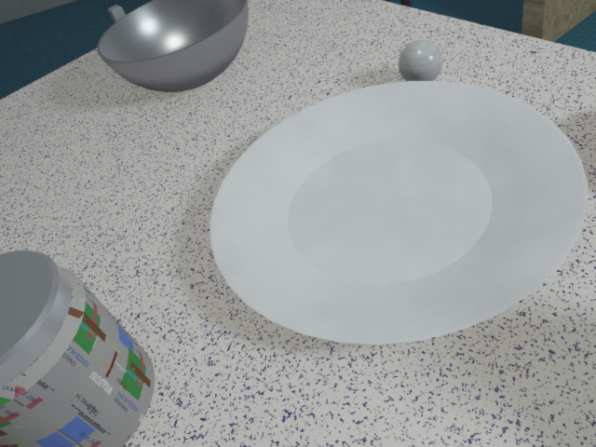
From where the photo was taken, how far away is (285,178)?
0.41m

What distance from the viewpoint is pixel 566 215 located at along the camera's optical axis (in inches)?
11.89

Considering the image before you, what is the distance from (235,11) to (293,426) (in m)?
0.49

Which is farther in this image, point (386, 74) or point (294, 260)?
point (386, 74)

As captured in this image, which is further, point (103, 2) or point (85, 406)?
point (103, 2)

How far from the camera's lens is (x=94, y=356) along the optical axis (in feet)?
0.85

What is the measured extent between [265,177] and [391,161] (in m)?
0.10

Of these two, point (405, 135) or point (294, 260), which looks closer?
point (294, 260)

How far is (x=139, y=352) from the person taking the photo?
306mm

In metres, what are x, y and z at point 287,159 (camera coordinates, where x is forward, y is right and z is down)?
(0.423, -0.009, -0.053)

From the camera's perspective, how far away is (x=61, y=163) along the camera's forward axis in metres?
0.54

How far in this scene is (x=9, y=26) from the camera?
335.9cm

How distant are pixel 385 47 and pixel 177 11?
272mm

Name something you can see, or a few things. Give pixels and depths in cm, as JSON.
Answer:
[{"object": "bowl", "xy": [173, 33], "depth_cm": 63.5}, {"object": "ball", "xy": [420, 60], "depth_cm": 44.0}]

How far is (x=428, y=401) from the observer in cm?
26.8

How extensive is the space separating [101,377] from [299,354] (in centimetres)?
11.2

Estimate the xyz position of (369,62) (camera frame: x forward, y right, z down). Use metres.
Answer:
(0.521, 0.073, -0.165)

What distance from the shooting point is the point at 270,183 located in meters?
0.41
